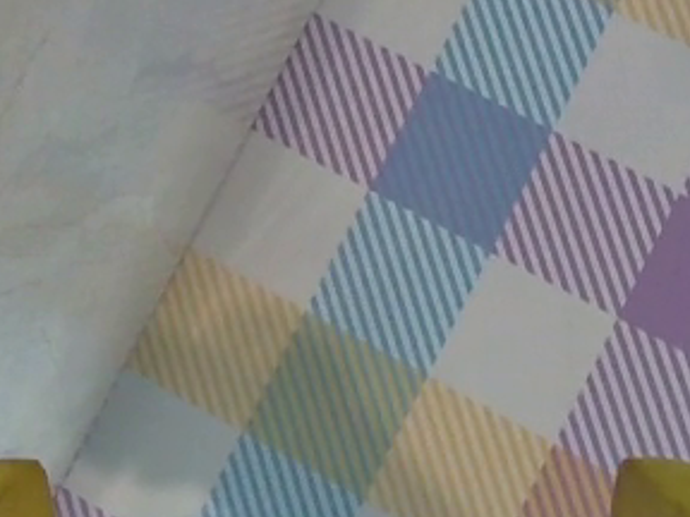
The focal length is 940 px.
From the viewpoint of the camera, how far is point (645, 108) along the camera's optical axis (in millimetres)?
601

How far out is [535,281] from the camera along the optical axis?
23.92 inches

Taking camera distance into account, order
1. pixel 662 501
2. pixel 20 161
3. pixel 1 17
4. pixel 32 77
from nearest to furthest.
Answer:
pixel 662 501, pixel 1 17, pixel 32 77, pixel 20 161

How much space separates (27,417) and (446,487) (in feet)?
0.94

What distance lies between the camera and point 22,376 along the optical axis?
0.40 metres

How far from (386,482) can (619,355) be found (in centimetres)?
16.7

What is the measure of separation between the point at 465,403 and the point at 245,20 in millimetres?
297

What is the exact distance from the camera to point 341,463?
61.8 cm

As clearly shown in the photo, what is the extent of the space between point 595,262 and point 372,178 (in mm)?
151

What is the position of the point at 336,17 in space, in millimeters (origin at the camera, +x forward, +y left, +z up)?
(613, 6, 160)

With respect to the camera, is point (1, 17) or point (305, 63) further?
point (305, 63)

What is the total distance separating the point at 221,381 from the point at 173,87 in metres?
0.28

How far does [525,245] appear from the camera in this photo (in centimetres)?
60.8

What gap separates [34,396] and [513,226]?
0.32 m

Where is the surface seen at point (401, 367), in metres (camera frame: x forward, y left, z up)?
(0.615, -0.036, -0.068)

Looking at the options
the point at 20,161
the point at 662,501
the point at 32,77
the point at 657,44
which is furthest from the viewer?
the point at 657,44

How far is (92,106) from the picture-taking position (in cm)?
31.9

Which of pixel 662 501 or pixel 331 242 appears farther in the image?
pixel 331 242

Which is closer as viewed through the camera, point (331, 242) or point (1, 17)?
point (1, 17)

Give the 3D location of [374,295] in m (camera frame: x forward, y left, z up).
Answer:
(0.615, -0.019, -0.023)

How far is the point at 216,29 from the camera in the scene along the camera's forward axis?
0.40 metres

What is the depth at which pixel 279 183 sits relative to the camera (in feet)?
2.03

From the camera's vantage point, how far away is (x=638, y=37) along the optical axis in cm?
60.0
